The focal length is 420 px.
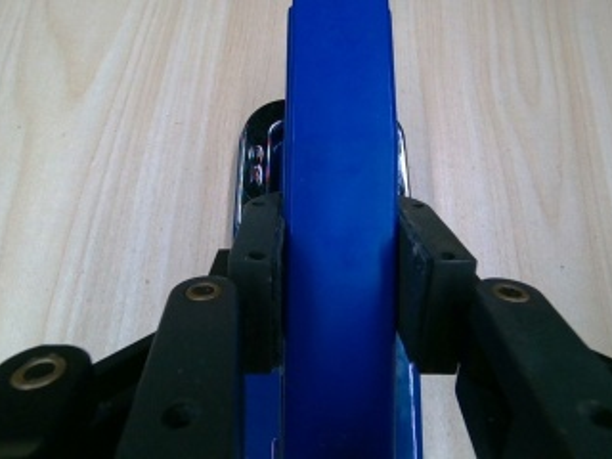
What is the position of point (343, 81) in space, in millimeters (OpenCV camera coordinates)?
(8, -32, 90)

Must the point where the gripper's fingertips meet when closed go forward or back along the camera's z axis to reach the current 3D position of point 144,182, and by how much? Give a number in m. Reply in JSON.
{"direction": "forward", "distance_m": 0.033}

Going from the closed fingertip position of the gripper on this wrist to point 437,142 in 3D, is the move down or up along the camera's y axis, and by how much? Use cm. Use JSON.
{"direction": "up", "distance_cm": 3.9}

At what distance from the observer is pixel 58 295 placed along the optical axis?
0.130 m

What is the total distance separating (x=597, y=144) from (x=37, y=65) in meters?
0.220

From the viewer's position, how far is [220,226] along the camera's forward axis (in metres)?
0.140

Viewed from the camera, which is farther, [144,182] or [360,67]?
[144,182]

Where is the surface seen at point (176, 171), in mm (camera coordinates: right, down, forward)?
(-46, -21, 147)

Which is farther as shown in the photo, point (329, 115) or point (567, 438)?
point (329, 115)

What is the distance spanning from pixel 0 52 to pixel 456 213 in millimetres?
189

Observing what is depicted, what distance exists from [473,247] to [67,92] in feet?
0.529

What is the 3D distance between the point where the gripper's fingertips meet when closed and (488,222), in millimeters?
60

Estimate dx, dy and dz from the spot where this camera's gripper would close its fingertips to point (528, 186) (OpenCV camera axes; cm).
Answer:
(6.9, -2.2, 3.5)

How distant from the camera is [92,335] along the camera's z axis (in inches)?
4.96

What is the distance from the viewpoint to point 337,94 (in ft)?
0.294

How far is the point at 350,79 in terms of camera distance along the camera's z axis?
0.090 meters

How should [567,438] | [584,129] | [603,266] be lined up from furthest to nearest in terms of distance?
[584,129] > [603,266] > [567,438]

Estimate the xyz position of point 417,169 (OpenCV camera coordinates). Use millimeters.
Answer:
(40, -22, 149)

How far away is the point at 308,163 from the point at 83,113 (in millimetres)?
113

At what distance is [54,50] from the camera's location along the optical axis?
0.167 m

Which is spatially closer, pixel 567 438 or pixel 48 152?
pixel 567 438

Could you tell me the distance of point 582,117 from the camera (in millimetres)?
159

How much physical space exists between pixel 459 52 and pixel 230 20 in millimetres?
97

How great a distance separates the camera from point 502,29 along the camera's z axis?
0.175m

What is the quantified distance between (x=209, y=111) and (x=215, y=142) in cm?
1.4

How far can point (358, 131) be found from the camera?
8.9 centimetres

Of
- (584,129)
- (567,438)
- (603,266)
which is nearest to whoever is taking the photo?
(567,438)
